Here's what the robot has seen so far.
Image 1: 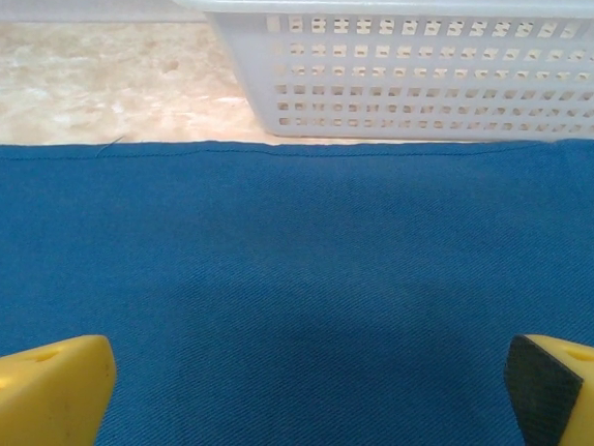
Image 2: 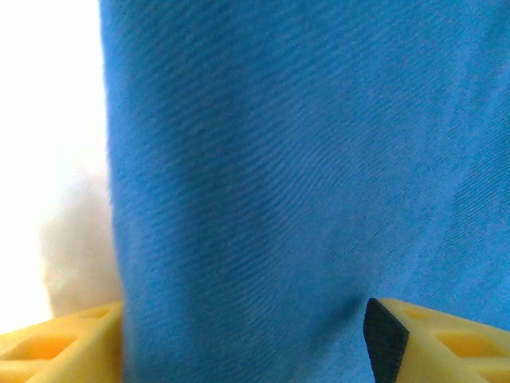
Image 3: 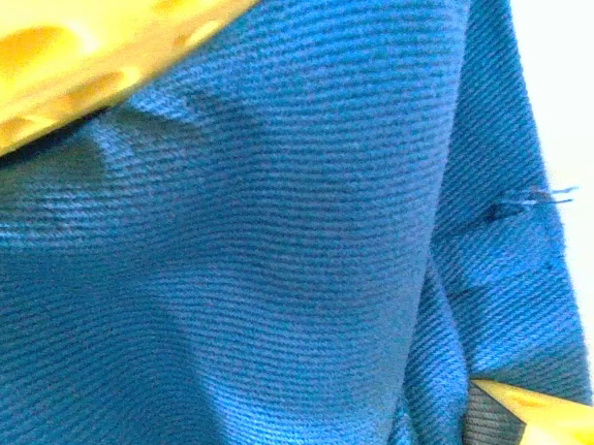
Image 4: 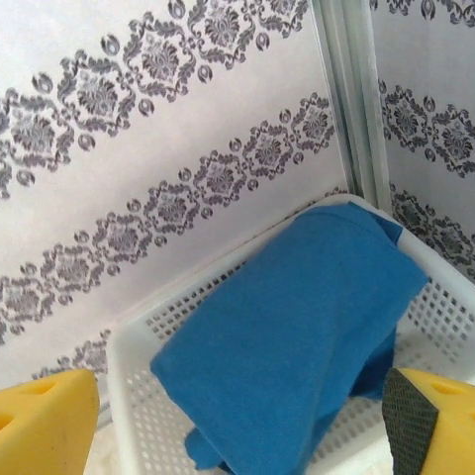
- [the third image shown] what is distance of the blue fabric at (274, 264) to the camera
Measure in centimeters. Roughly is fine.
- 7 centimetres
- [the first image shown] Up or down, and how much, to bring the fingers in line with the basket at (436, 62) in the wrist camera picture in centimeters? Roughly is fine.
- 5 centimetres up
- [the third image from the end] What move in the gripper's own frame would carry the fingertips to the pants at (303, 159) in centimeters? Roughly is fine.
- 1 centimetre to the right, 5 centimetres up, 0 centimetres forward
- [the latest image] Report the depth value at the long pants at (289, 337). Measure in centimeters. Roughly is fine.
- 34 centimetres
